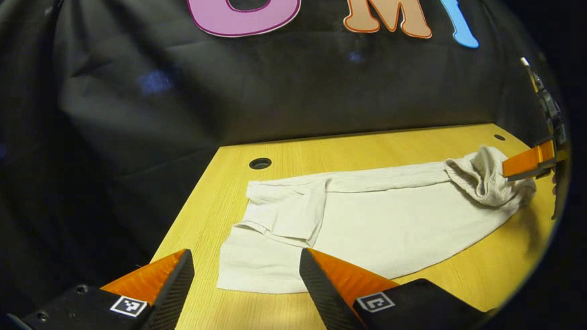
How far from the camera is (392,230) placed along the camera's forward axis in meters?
0.27

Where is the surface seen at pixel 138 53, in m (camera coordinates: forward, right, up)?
(0.351, -0.355, 0.312)

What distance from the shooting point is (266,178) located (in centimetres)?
44.0

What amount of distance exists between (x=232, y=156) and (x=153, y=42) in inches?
15.68

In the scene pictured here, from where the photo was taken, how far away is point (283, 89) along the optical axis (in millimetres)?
505

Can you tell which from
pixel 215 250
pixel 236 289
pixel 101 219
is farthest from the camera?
pixel 101 219

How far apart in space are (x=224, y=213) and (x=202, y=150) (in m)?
0.29

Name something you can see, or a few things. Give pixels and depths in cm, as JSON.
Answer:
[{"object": "black wall cloth", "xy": [139, 89], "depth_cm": 40.2}, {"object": "table", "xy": [394, 143], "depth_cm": 53.7}, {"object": "cuffs", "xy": [247, 263], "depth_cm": 23.4}]

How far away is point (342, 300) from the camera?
81mm

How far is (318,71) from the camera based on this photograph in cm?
48.4

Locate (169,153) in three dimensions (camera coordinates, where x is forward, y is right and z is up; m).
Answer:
(0.520, -0.339, 0.034)

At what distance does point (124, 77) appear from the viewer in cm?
36.8

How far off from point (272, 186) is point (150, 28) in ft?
1.66

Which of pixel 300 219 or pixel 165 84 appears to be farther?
pixel 165 84

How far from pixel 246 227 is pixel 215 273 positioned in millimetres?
91

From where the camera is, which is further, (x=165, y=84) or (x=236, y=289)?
(x=165, y=84)

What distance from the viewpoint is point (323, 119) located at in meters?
0.57

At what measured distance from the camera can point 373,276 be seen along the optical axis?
102mm
